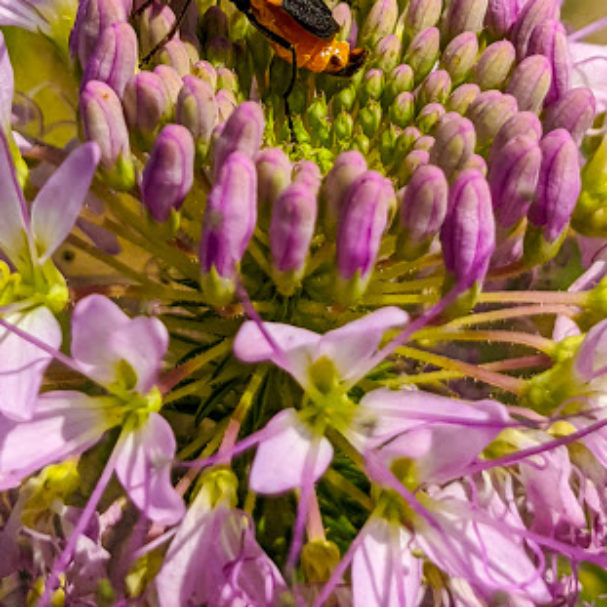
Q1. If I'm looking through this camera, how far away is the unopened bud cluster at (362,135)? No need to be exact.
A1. 87 mm

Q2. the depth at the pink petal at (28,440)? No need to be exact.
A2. 75 mm

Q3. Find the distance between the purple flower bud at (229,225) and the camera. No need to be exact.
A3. 77 mm

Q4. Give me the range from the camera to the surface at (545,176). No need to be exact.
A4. 81 mm

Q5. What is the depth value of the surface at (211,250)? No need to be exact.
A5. 77 mm

